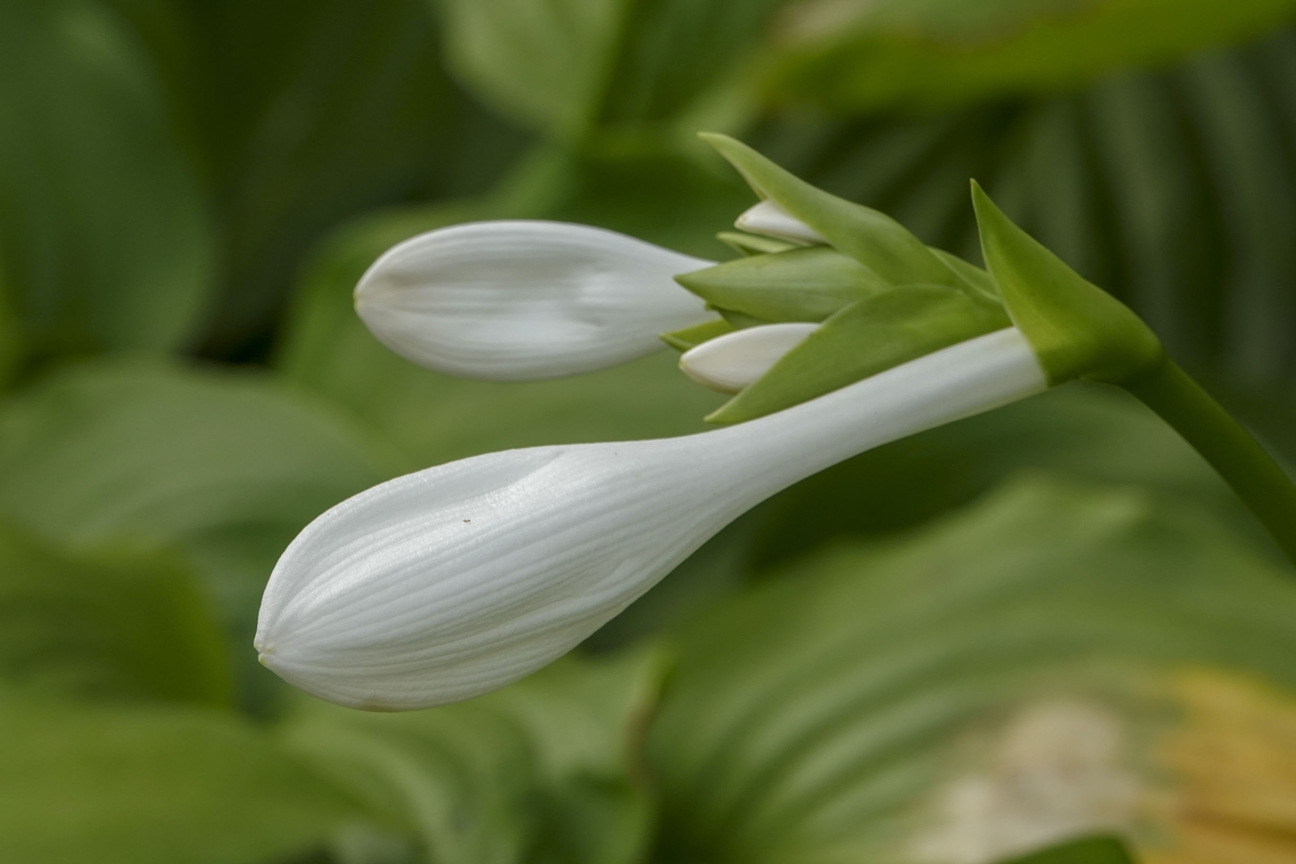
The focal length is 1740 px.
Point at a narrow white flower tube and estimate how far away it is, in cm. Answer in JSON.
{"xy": [566, 535], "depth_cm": 18.7}
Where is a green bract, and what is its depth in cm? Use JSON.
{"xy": [833, 290], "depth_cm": 20.4}
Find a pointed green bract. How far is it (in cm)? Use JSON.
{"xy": [865, 345], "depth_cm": 19.7}
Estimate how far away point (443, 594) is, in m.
0.181
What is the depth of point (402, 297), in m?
0.214
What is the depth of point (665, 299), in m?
0.220
